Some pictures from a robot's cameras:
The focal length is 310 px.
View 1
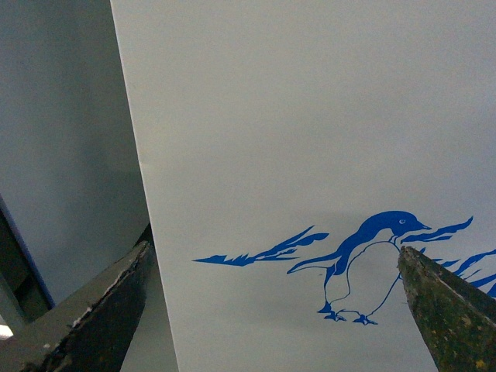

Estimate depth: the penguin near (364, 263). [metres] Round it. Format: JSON {"answer_m": 0.24}
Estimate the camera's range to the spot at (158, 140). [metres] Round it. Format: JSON {"answer_m": 0.21}
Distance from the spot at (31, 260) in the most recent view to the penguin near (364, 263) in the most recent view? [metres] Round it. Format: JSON {"answer_m": 0.45}
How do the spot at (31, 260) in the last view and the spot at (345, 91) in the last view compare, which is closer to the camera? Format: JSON {"answer": "spot at (345, 91) in the last view"}
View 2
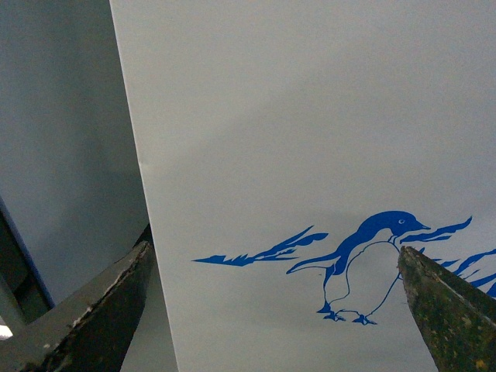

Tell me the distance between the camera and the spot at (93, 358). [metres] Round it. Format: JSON {"answer_m": 0.07}
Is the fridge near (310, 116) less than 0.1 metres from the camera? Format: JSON {"answer": false}
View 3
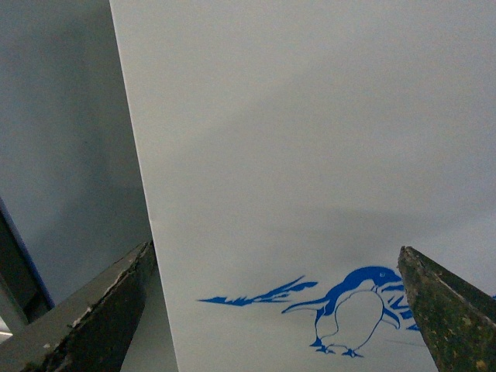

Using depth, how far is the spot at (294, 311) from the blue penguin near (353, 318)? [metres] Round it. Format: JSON {"answer_m": 0.05}
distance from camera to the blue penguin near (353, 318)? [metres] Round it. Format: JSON {"answer_m": 0.27}
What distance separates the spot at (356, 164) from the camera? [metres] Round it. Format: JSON {"answer_m": 0.20}
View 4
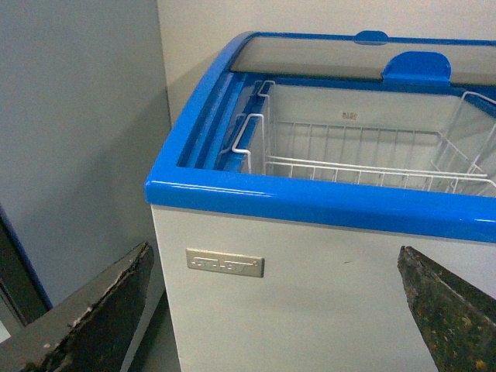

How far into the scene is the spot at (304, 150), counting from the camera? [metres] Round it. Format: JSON {"answer_m": 0.78}
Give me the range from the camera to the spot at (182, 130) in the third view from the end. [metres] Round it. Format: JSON {"answer_m": 0.20}
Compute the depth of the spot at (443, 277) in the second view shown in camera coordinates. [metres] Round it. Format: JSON {"answer_m": 0.08}
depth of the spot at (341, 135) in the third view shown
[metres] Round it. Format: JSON {"answer_m": 0.19}
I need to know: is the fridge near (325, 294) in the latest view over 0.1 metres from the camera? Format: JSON {"answer": true}
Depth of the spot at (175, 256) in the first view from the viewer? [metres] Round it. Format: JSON {"answer_m": 0.27}
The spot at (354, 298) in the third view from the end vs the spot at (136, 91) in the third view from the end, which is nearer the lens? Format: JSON {"answer": "spot at (136, 91) in the third view from the end"}
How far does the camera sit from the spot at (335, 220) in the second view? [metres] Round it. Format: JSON {"answer_m": 0.23}
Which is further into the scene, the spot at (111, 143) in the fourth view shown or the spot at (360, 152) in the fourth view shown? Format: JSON {"answer": "spot at (360, 152) in the fourth view shown"}
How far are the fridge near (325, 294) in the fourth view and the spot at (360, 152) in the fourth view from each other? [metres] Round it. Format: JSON {"answer_m": 0.55}
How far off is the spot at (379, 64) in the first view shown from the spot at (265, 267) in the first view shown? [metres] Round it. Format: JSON {"answer_m": 0.17}
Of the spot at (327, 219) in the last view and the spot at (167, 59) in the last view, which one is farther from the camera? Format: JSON {"answer": "spot at (167, 59) in the last view"}
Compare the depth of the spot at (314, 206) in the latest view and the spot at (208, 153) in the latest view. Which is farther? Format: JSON {"answer": "spot at (208, 153) in the latest view"}
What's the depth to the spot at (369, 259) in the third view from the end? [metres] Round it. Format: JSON {"answer_m": 0.24}
